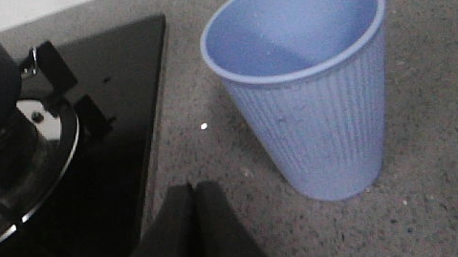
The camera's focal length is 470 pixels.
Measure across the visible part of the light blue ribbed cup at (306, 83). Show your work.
Physical span ≈ 7.0 cm
Edge pixels: (223, 83), (383, 84)
Span in the image = √((383 - 223)² + (84 - 83)²) = 160 px
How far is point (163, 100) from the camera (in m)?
0.381
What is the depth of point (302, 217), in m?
0.256
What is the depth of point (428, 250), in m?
0.219
